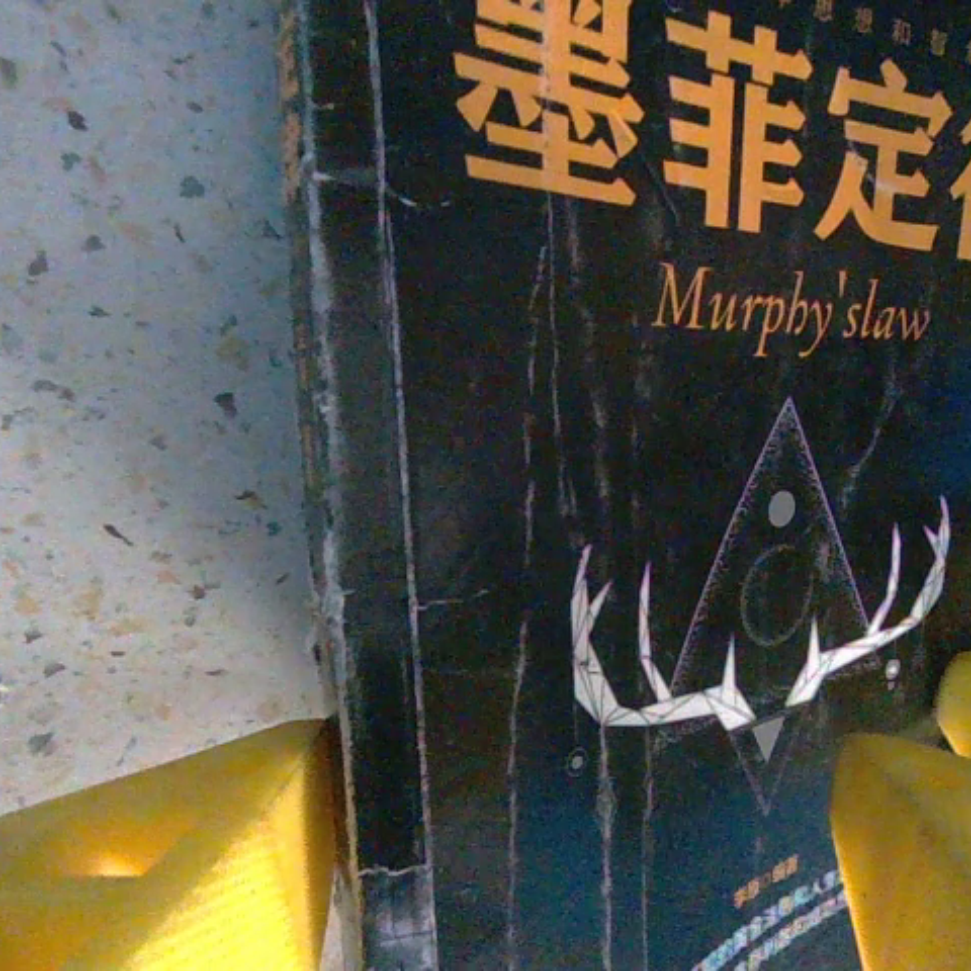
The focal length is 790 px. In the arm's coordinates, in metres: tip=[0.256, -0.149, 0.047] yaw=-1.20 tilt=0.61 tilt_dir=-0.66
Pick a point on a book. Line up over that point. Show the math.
Book: at (694, 302)
Spot straight below the gripper: (559, 741)
Gap right in the image: about 0.021 m
Gap up in the image: about 0.055 m
Image right, in the arm's axes = (cos(yaw), sin(yaw)) = (cos(-1.20), sin(-1.20)) = (0.362, -0.932)
Image up, in the arm's axes = (-sin(yaw), cos(yaw)) = (0.932, 0.362)
Move = gap right * image right + gap up * image up = 0.021 * (0.362, -0.932) + 0.055 * (0.932, 0.362) = (0.059, 0.000) m
New position = tip + move = (0.256, -0.149) + (0.059, 0.000) = (0.315, -0.149) m
Length of the move = sqrt(0.059^2 + 0.000^2) = 0.059 m
Lined up before moving (within 0.02 m)? 0.059 >= 0.02, so no
